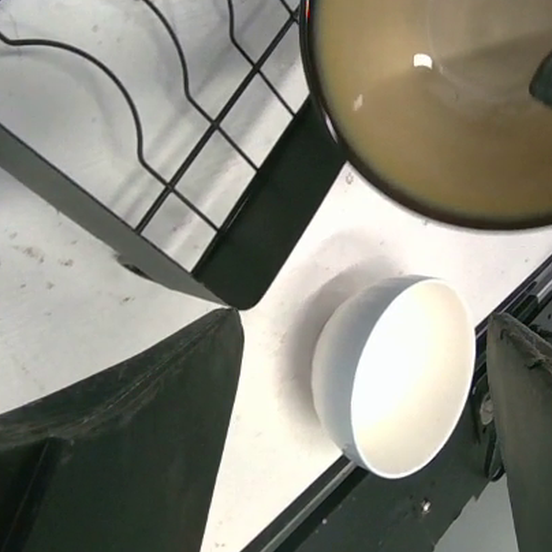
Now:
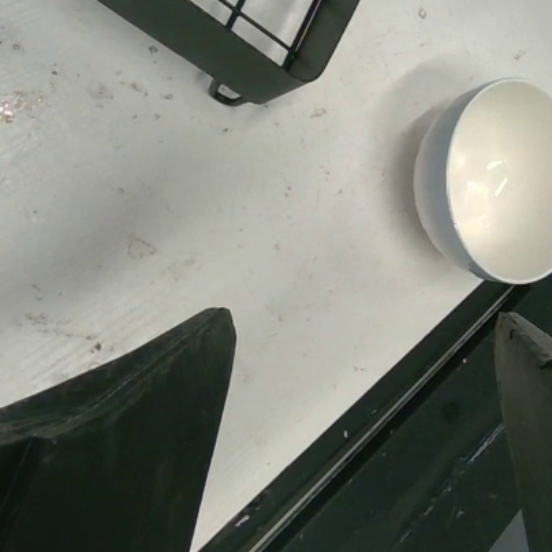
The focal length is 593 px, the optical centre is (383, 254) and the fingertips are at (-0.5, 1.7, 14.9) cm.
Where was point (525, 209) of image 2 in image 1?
[412, 388]
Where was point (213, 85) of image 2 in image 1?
[122, 257]
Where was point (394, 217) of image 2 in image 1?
[283, 385]
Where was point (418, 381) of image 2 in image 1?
[272, 542]
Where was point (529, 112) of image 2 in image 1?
[440, 313]
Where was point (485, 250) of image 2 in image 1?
[367, 426]
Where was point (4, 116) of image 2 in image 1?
out of view
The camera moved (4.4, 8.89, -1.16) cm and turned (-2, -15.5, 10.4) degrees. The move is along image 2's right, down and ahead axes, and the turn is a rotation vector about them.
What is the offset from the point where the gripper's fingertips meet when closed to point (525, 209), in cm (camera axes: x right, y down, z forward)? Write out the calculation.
Match in image 1: (412, 388)
Lens distortion: small
With the camera's turn undone = (412, 388) rotated by (2, 15.5, -10.4) degrees = (601, 351)
Parallax in y = 351 - 209 = 142 px
Pixels from centre = 351 - 254 = 97 px
Depth = (focal length × move down - pixels from centre × move ahead) / parallax = (593 × 8.89 - 97 × (-1.16)) / 142 = (5271.77 - (-112.52)) / 142 = 5384.29 / 142 = 37.9 cm
Right of the camera = (x - centre x) × depth / focal length = (525 - 383) × 37.9 / 593 = 9.1 cm
Down from the camera = (y - centre y) × depth / focal length = (209 - 254) × 37.9 / 593 = -2.9 cm
From the fingertips = (right, down, depth) - fingertips = (9.1, -2.9, 37.9) - (-0.5, 1.7, 14.9) = (9.6, -4.6, 23.0) cm
Would the fingertips close on that exact spot? no
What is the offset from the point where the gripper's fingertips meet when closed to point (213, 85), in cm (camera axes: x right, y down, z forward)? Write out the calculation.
Match in image 1: (122, 257)
Lens distortion: small
With the camera's turn undone = (122, 257) rotated by (2, 15.5, -10.4) degrees = (299, 266)
Parallax in y = 266 - 85 = 181 px
Pixels from centre = 266 - 254 = 12 px
Depth = (focal length × move down - pixels from centre × move ahead) / parallax = (593 × 8.89 - 12 × (-1.16)) / 181 = (5271.77 - (-13.92)) / 181 = 5285.69 / 181 = 29.2 cm
Right of the camera = (x - centre x) × depth / focal length = (213 - 383) × 29.2 / 593 = -8.4 cm
Down from the camera = (y - centre y) × depth / focal length = (85 - 254) × 29.2 / 593 = -8.3 cm
From the fingertips = (right, down, depth) - fingertips = (-8.4, -8.3, 29.2) - (-0.5, 1.7, 14.9) = (-7.9, -10.0, 14.3) cm
Would the fingertips close on that exact spot? no
